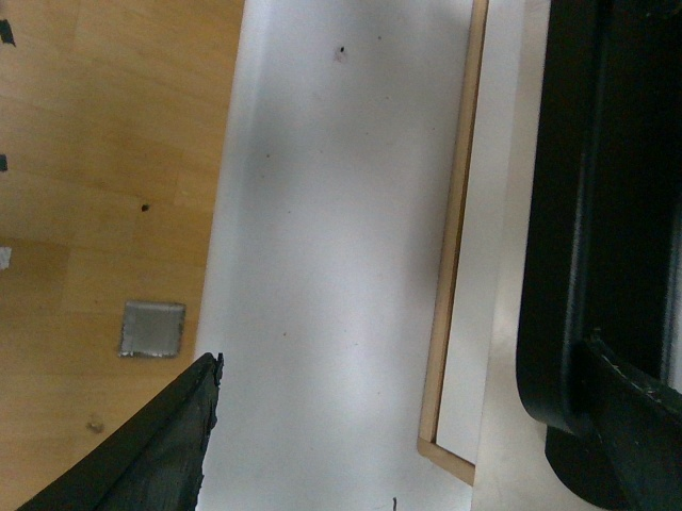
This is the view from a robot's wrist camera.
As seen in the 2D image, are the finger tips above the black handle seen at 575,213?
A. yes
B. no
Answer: B. no
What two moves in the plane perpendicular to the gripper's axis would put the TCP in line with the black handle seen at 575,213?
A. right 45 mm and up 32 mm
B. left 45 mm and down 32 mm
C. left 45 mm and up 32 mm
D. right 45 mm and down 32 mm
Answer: A. right 45 mm and up 32 mm
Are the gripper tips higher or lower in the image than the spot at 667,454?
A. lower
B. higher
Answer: B. higher
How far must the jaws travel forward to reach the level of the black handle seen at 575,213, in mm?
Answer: 12 mm
